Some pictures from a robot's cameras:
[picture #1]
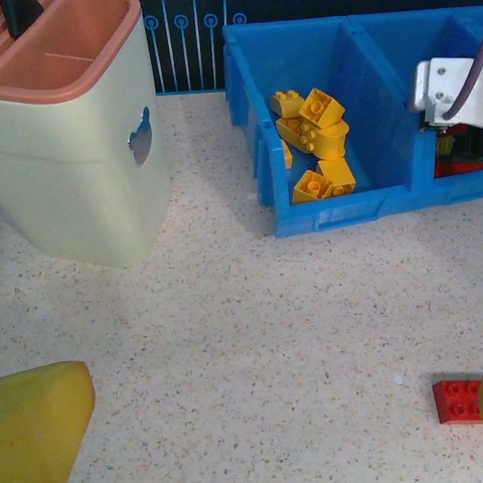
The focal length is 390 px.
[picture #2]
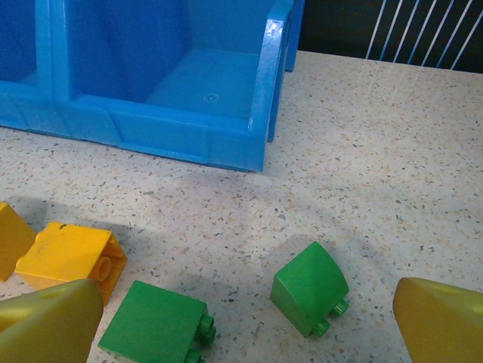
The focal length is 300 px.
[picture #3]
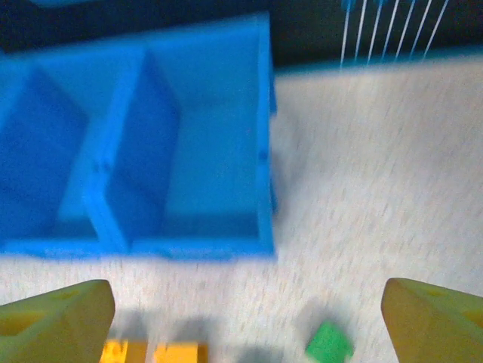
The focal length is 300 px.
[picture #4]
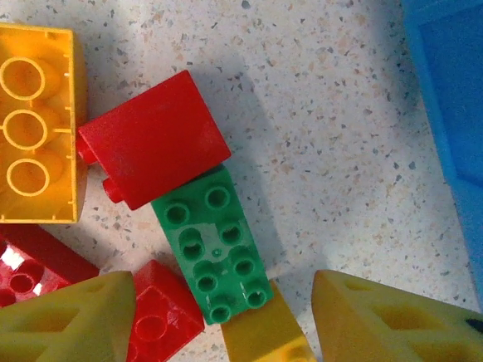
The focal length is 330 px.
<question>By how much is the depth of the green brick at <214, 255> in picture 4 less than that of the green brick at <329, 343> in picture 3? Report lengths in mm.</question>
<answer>113 mm</answer>
